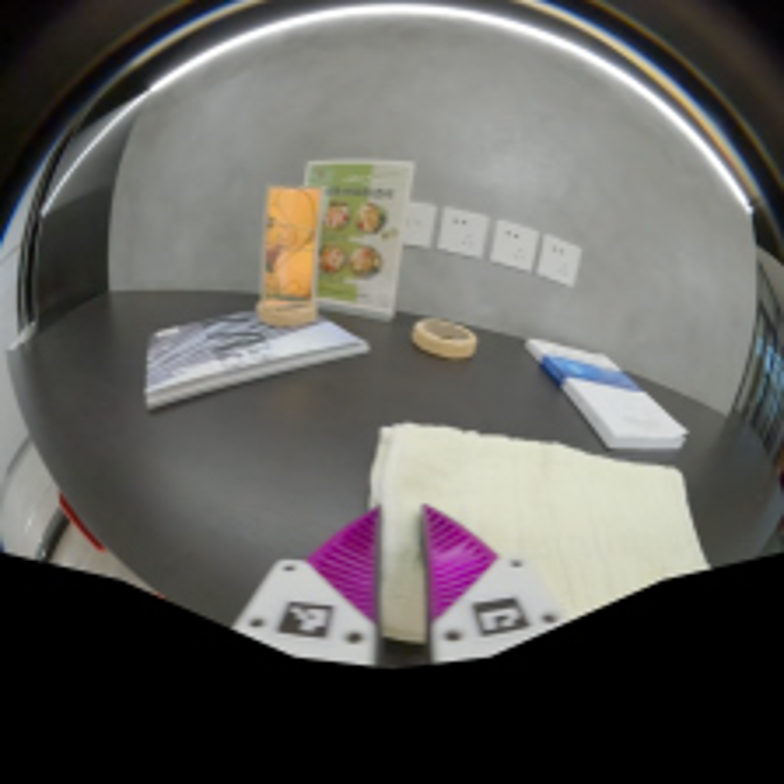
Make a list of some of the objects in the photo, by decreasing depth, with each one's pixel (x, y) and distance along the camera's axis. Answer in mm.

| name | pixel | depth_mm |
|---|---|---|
| white wall socket | [418, 229] | 534 |
| white wall socket | [463, 232] | 523 |
| white wall socket | [512, 246] | 518 |
| white wall socket | [558, 260] | 511 |
| tape roll | [439, 337] | 447 |
| magazine | [194, 358] | 335 |

